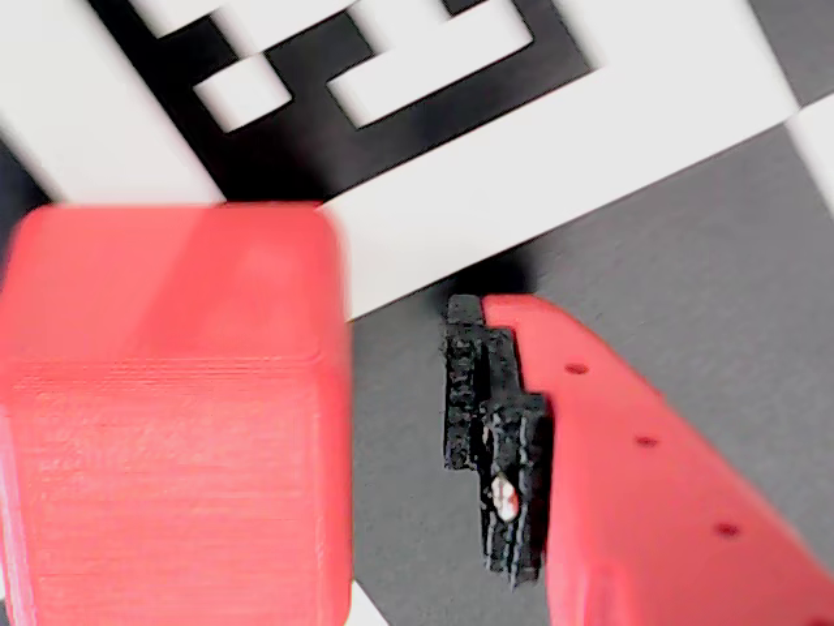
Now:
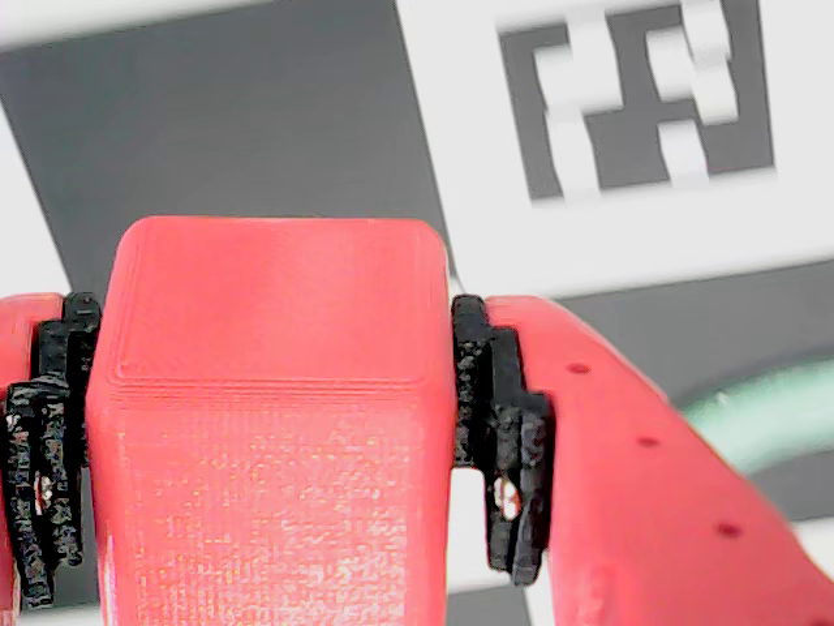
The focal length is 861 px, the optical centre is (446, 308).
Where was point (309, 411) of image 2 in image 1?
moved
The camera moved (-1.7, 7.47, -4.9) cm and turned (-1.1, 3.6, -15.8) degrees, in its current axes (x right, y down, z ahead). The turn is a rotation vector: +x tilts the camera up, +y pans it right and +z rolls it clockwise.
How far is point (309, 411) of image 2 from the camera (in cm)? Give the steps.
Same point in image 1: it moved, so can't triangulate
Depth by eye ≈ 9.2 cm
